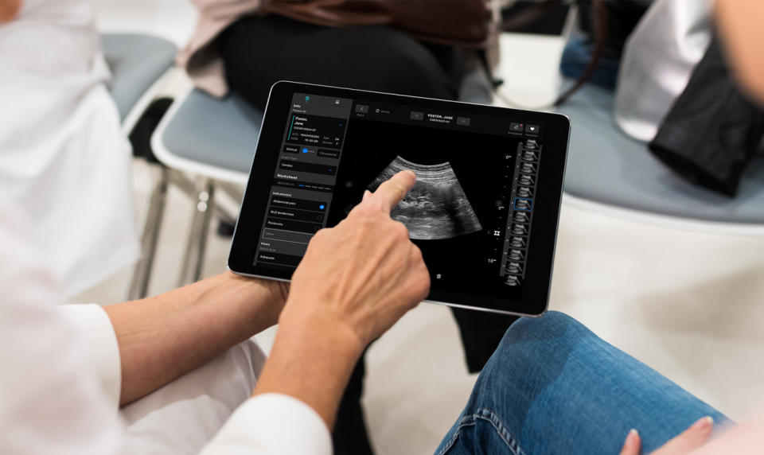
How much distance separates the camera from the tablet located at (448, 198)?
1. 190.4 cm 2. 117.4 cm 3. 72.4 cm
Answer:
3. 72.4 cm
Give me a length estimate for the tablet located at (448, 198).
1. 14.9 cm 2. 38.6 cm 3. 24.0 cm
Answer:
3. 24.0 cm
